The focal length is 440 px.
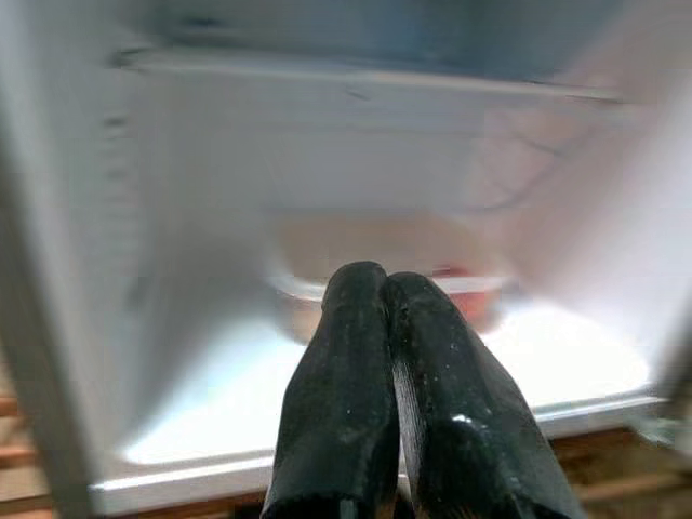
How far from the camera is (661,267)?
327 mm

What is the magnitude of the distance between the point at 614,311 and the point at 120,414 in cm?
36.7

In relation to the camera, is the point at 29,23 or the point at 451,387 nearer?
the point at 451,387

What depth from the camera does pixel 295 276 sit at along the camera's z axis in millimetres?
313

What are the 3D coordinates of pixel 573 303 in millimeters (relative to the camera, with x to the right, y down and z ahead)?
(205, 44, 392)

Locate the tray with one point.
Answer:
[362, 240]

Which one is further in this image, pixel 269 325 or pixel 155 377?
pixel 269 325

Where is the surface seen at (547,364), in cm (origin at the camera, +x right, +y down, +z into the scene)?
(15.9, 8.7, 34.3)

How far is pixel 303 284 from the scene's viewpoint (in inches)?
11.97

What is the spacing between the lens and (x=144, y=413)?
0.245m

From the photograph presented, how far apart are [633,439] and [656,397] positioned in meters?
0.034

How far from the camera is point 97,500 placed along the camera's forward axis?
22.8 centimetres

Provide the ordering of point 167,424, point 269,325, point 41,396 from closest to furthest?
1. point 41,396
2. point 167,424
3. point 269,325

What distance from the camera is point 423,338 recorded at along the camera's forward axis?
0.067 meters

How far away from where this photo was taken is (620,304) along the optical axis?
1.167ft

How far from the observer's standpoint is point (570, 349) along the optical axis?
14.28 inches

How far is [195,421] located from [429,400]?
231 millimetres

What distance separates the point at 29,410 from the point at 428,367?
20.1 centimetres
